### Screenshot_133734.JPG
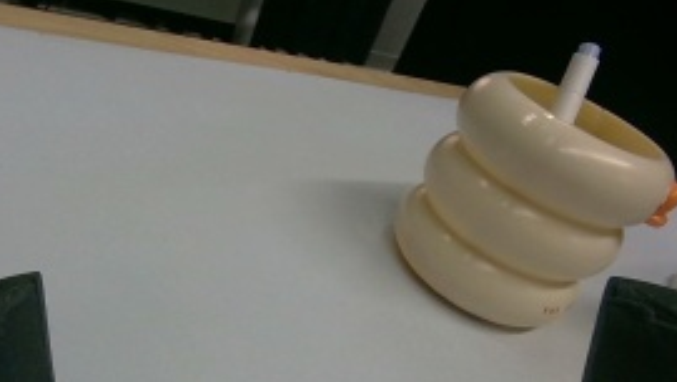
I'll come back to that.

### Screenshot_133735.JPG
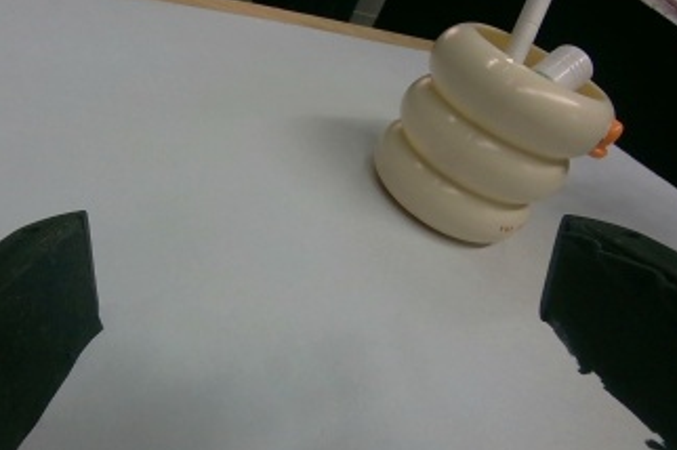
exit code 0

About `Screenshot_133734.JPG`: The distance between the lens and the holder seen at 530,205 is twenty-four centimetres.
